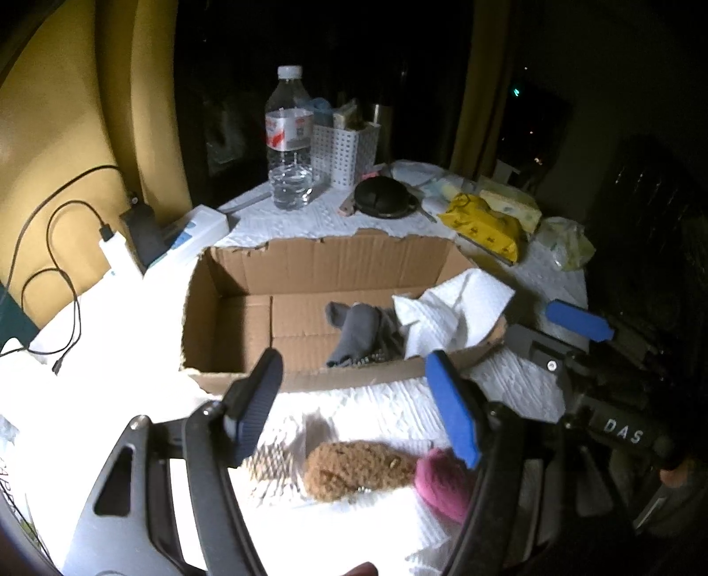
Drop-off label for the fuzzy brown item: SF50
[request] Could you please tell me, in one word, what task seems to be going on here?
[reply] Sorting
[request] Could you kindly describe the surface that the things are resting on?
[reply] The things are resting on a table with a white, textured covering.
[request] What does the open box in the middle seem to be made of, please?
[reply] Brown cardboard
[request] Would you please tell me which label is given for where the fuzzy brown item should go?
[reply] SF50
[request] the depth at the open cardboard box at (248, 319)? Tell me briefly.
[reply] Estimated at 25.6 centimetres.
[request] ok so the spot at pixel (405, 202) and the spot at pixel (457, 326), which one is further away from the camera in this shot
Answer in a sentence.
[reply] I'd go with the spot at pixel (405, 202).
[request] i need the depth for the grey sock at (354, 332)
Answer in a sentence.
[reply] Its depth is about 19.2 centimetres.
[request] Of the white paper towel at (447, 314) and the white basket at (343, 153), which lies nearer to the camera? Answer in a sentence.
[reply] That would be the white paper towel.
